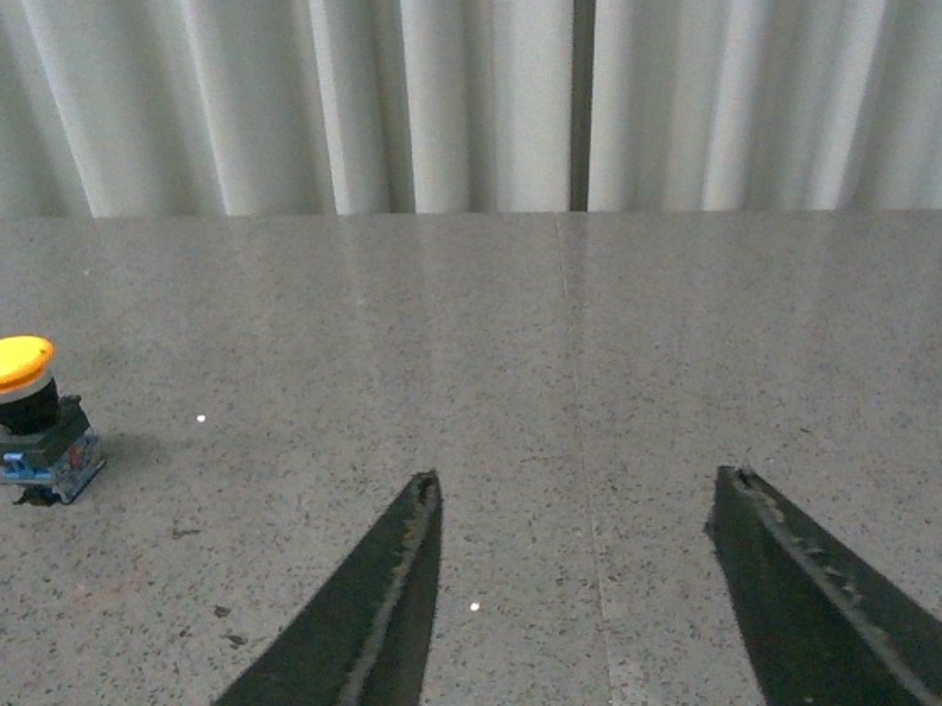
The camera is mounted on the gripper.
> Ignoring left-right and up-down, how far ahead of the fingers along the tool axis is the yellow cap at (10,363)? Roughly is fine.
approx. 17 centimeters
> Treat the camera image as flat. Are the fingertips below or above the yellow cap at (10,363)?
below
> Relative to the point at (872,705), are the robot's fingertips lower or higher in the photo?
higher
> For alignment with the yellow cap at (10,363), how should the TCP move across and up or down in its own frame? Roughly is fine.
left by 23 centimeters; down by 9 centimeters
